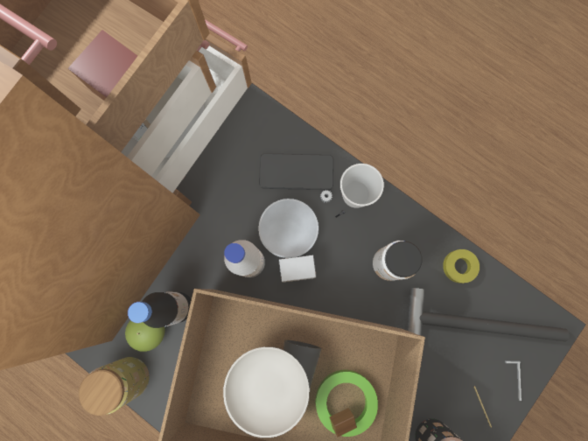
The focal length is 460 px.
Input: what's the real distance the jar at <113, 386> to the block at <343, 422>
Answer in centimetres.
Output: 40.0
Input: For the point at <67, 430> and the block at <343, 422>, which is farther from the camera?
Output: point at <67, 430>
Input: Which would the camera see as farther away: the bowl at <266, 392> or the point at <264, 180>?
Output: point at <264, 180>
Input: Depth to the jar at <113, 386>, please. Answer in centimetres.
Output: 76.4
Input: How far does the point at <360, 422> lie from the point of view of this shot? Answer in centimetres.
Output: 85.7
Input: What's the 3D distance the point at <67, 430> to the bowl at <266, 392>? Answer in centimetres.
Output: 114.2
Input: In this picture, how far from the camera is the point at <556, 339>? Answer in centimetres.
Output: 88.2
